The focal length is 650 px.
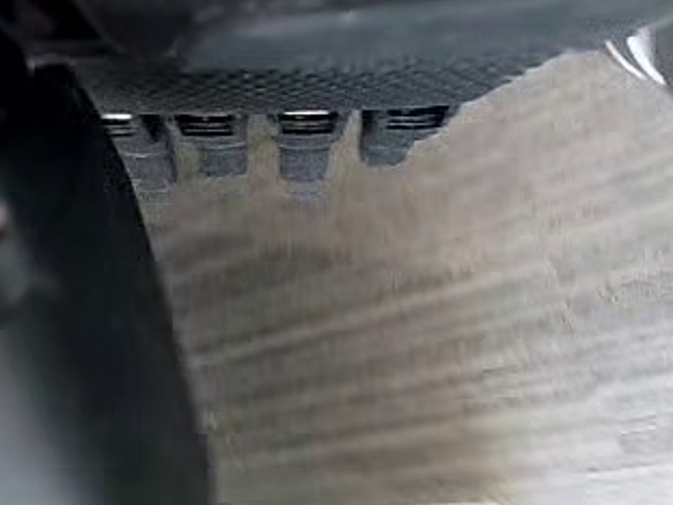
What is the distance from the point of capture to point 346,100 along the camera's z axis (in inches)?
3.62

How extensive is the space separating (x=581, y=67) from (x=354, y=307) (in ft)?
1.112

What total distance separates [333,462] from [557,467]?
11.06 inches

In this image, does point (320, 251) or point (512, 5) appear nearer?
point (512, 5)

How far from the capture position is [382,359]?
79.4cm

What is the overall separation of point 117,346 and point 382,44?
42 millimetres

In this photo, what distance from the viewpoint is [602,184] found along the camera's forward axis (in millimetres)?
659

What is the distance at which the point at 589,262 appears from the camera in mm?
686

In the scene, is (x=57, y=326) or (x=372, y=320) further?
(x=372, y=320)

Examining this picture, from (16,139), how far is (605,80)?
65.1cm

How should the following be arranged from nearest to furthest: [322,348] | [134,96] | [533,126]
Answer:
[134,96] → [533,126] → [322,348]

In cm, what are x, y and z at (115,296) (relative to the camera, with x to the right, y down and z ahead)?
(-2.3, 0.5, 6.4)

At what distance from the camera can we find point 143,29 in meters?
0.065

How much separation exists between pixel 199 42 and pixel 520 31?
0.032m

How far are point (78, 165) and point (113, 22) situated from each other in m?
0.015

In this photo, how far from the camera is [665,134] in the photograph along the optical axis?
631 mm

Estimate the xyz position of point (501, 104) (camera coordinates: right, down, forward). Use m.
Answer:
(0.156, -0.140, 0.663)

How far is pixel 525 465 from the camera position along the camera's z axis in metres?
0.784

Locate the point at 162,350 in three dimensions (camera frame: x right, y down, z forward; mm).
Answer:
(-20, 12, 73)

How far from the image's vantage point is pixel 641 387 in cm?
71.1

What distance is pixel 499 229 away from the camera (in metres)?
0.701

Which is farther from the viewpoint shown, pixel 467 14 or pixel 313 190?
pixel 313 190

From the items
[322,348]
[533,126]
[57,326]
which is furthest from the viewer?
[322,348]
